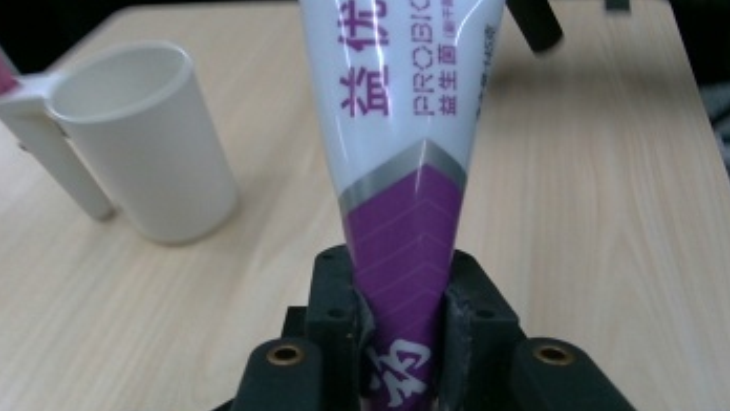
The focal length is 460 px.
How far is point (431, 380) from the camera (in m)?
0.087
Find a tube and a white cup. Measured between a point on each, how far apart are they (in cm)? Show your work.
Tube: at (399, 49), depth ≈ 7.3 cm
White cup: at (137, 107), depth ≈ 21.6 cm
Gap across the image ≈ 11.6 cm
Depth gap = 21.6 - 7.3 = 14.3 cm
Distance = √(gap across the image² + depth gap²) = √(11.6² + 14.3²) = 18.4 cm
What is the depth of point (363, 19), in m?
0.072
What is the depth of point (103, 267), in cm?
29.0
